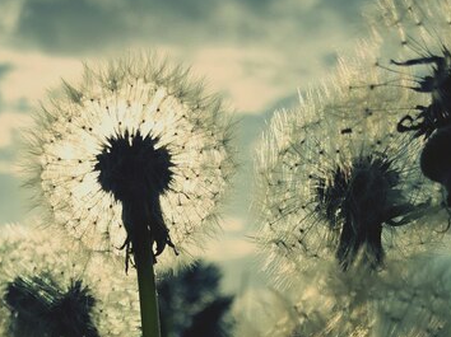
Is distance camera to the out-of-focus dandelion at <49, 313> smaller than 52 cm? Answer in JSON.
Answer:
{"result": true}
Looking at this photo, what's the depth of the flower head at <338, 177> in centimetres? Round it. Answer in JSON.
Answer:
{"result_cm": 32}
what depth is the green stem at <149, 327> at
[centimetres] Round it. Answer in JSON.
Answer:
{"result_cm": 31}
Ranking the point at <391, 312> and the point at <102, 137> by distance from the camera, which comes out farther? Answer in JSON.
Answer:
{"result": "point at <102, 137>"}
